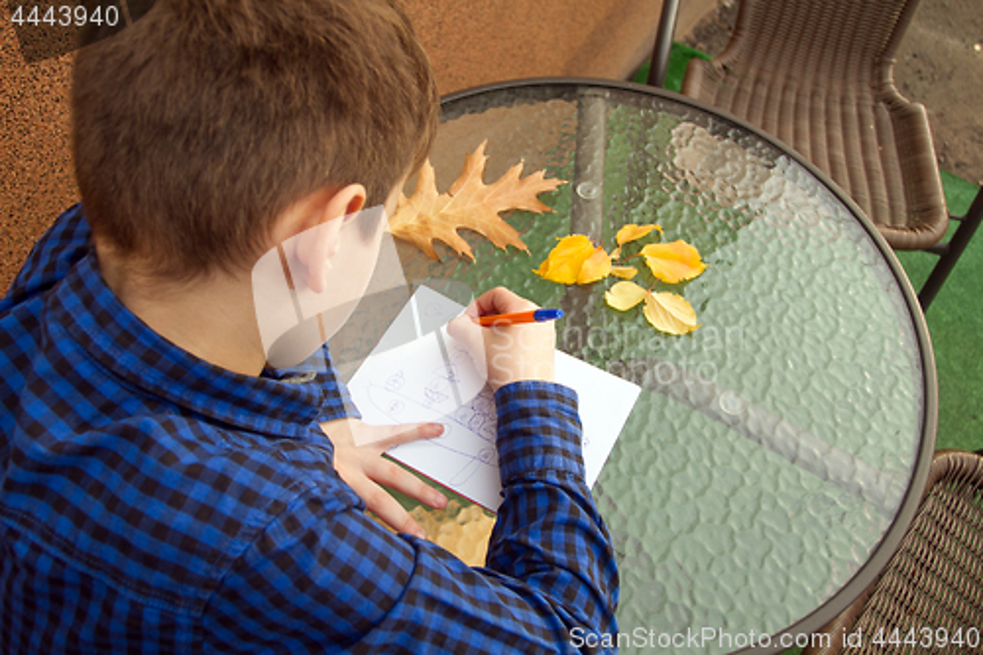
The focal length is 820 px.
distance the shirt collar at pixel (177, 364) to the glass table top at pixel (734, 390) (centimeters)	47.0
distance the white paper sheet at pixel (468, 402) to the yellow leaf at pixel (468, 207) (centimeters)	23.9
distance point (152, 557) to point (142, 58) (centimeters)	29.2
distance point (862, 366) to point (602, 368) (centimeters)	24.2
depth to the white paper sheet (centimeters)	72.5
the yellow leaf at pixel (468, 207) camera range (centimeters)	86.6
more distant of the glass table top / the shirt collar	glass table top
